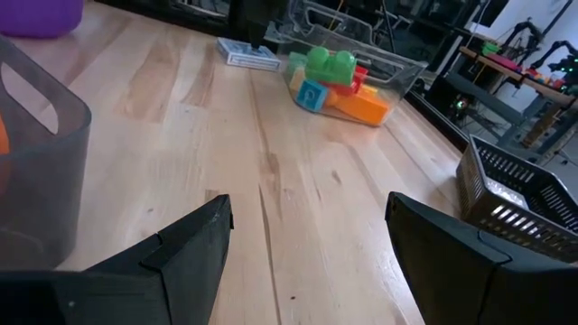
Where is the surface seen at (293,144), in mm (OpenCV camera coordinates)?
(6, -16, 323)

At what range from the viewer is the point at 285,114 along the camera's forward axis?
37.9 centimetres

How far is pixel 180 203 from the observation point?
0.681 ft

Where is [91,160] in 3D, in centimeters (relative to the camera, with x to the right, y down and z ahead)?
(-14.3, 0.1, 21.1)

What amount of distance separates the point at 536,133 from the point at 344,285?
3.744 m

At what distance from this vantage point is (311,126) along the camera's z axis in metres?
0.374

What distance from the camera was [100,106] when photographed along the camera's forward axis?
264 mm

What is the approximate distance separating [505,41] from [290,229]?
13.309 feet

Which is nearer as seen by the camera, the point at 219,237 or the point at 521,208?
the point at 219,237

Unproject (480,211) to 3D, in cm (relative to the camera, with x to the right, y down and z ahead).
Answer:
(18.9, 5.2, 28.5)

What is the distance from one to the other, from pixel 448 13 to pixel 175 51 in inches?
208.39

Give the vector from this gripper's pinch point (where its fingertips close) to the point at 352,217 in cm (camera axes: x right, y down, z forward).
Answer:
(4.7, 3.3, 15.0)

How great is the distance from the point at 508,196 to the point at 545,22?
4069mm

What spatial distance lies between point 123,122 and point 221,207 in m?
0.211

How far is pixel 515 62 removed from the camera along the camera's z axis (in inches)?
115.94

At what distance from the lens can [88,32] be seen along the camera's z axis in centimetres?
37.7

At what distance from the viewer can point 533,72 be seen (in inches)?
112.03

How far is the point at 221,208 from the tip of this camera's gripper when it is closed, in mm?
36

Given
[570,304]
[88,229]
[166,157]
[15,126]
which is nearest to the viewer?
[570,304]

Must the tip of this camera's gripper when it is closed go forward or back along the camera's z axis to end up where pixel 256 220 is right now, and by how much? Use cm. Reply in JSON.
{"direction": "forward", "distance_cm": 11.0}

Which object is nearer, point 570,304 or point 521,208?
point 570,304

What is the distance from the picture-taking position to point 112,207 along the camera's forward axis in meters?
0.187

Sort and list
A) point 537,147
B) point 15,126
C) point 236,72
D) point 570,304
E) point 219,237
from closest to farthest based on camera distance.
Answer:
point 570,304 < point 219,237 < point 15,126 < point 236,72 < point 537,147

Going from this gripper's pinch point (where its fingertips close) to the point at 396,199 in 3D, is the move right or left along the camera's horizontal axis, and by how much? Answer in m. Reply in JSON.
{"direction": "right", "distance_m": 0.026}

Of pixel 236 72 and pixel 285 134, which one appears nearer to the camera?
pixel 285 134

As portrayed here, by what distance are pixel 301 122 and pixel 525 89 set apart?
347.3cm

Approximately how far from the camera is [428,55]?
190.51 inches
